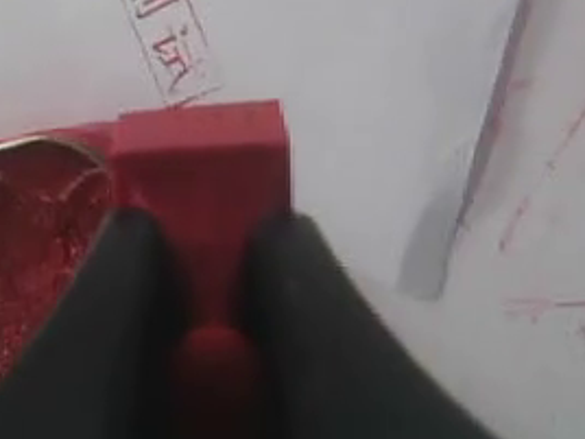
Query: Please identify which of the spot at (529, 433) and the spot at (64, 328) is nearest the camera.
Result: The spot at (64, 328)
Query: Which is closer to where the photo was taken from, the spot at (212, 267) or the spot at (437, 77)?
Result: The spot at (212, 267)
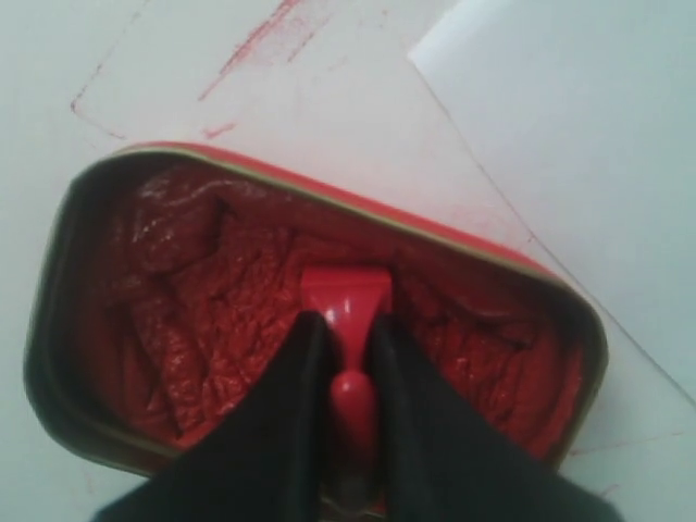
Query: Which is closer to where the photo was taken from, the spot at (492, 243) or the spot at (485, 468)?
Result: The spot at (485, 468)
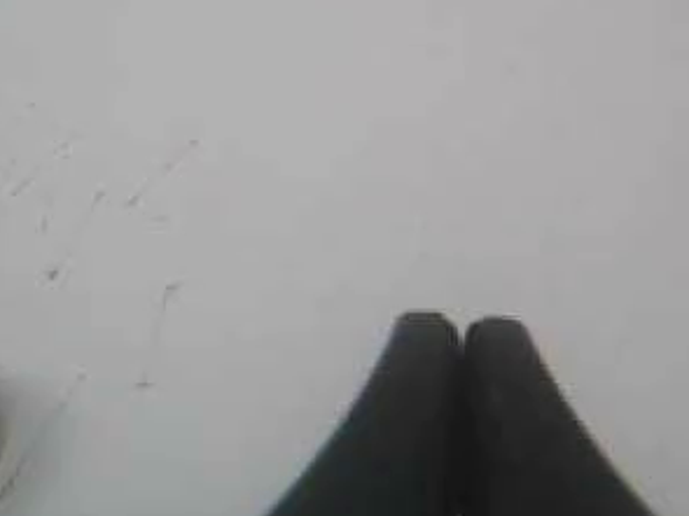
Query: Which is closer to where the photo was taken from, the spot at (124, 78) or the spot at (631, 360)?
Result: The spot at (631, 360)
